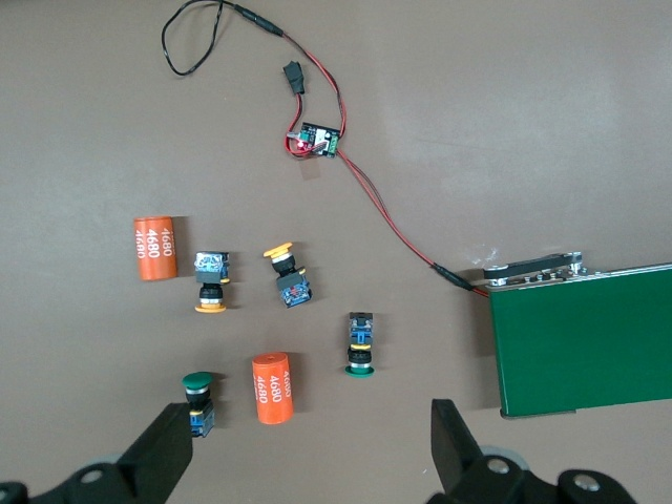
[request] Calculate the distance from the buttons at column 360, row 340 to the surface at column 471, row 415.
A) 652 mm
B) 352 mm
C) 189 mm
D) 102 mm
[reply] C)
[request] How long would a straight line from the surface at column 506, row 406 to the surface at column 234, row 453 be?
A) 370 mm
B) 227 mm
[reply] A)
[request] Figure out the depth difference between the surface at column 44, row 482 and the closer buttons at column 360, row 340
A) 53 mm
B) 85 mm
[reply] B)
[request] Can you tell how far the surface at column 606, row 45 is from the camera?
A) 296 mm
B) 487 mm
[reply] B)
[request] depth of the surface at column 506, row 406
A) 243 mm
B) 65 mm
C) 471 mm
D) 125 mm
[reply] C)
